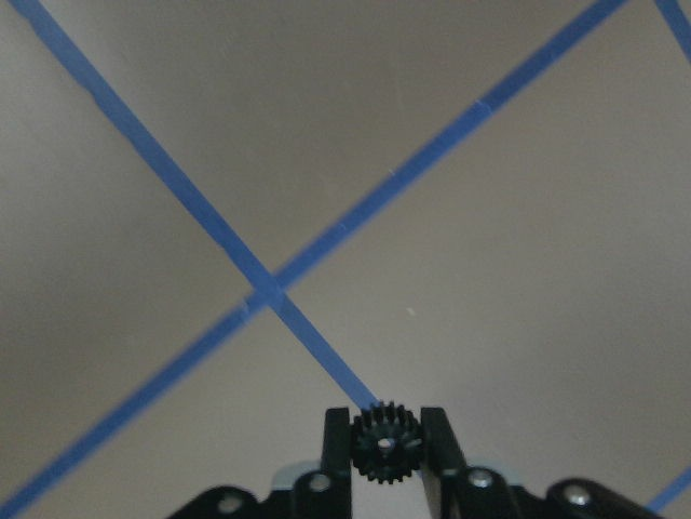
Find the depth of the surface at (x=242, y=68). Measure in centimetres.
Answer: Approximately 23.2 centimetres
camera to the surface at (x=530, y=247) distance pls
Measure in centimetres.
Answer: Approximately 26.0 centimetres
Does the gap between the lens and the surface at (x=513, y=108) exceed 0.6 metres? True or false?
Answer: False
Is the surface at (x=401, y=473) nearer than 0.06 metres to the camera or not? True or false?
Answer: False
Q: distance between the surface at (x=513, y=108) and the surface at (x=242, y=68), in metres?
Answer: Approximately 0.132 metres
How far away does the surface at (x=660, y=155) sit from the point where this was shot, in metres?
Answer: Approximately 0.261 metres
